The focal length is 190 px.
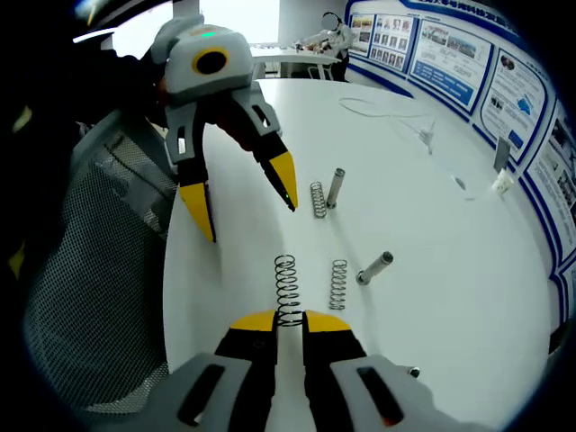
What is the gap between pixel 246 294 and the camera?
7.02 inches

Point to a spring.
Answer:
(286,288)

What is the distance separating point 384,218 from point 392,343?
6.48 inches

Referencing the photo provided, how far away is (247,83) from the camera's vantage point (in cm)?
13.7

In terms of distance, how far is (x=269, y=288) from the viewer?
0.604 feet

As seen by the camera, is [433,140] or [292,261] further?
[433,140]

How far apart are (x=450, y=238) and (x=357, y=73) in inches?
161.28

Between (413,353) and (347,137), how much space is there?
1.286 ft

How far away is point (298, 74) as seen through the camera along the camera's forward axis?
2.048 m

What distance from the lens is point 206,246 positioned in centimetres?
20.6

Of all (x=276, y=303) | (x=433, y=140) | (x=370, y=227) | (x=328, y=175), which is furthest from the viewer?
(x=433, y=140)

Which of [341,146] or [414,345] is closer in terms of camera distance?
[414,345]

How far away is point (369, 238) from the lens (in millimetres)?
223

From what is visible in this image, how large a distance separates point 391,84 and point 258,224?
328.6 cm

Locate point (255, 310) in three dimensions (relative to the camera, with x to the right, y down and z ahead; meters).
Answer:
(-0.035, 0.086, 0.170)

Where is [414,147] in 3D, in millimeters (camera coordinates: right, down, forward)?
(311, -191, 378)

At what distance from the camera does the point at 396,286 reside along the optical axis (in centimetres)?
18.8

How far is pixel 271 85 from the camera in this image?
1.839ft
